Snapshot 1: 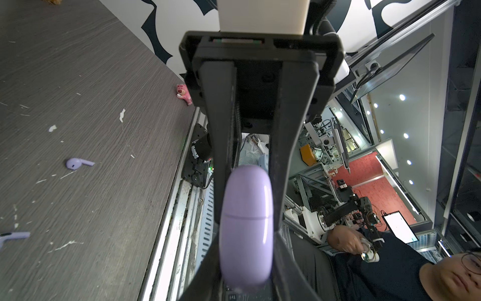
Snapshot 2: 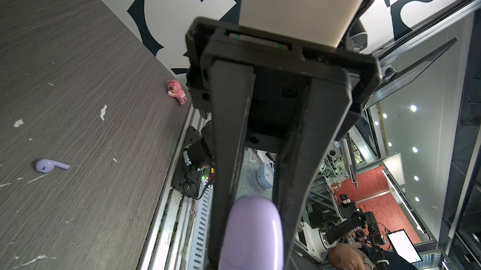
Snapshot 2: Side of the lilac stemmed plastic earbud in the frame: left.
